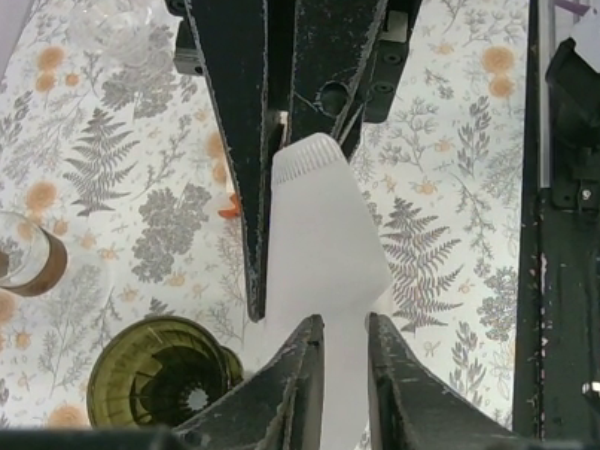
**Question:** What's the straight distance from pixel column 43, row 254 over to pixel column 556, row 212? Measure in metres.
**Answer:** 0.536 meters

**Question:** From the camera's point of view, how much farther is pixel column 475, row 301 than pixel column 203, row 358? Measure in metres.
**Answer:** 0.143 meters

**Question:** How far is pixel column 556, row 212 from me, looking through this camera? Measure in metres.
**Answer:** 0.616 meters

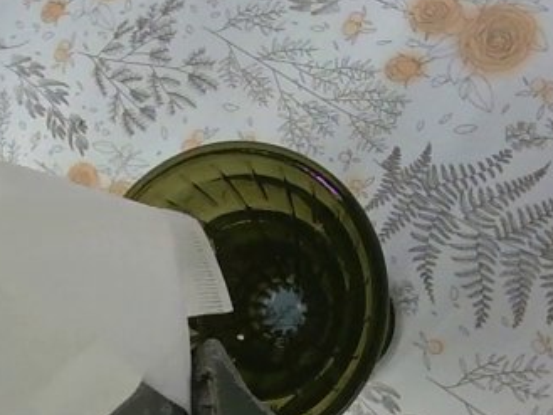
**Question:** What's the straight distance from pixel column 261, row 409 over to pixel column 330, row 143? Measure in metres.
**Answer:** 0.346 meters

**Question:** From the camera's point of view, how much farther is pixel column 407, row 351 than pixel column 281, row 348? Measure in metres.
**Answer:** 0.122 meters

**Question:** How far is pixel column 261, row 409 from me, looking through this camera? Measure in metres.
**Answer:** 0.100 meters

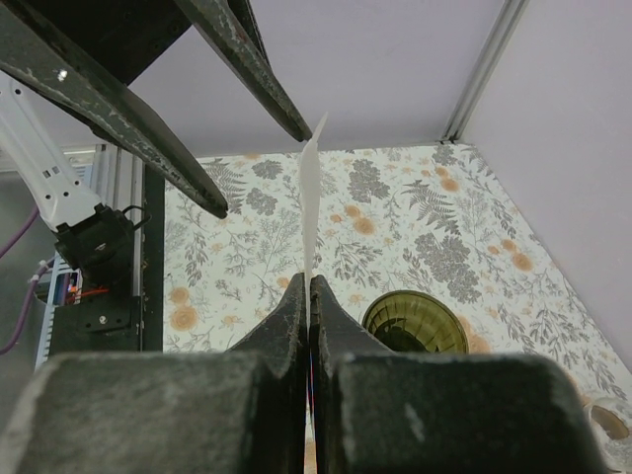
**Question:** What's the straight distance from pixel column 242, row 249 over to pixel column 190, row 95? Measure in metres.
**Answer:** 0.319 meters

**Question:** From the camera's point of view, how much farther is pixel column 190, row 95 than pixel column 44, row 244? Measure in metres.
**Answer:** 0.111 meters

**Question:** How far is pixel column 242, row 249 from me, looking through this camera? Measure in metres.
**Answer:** 0.665 meters

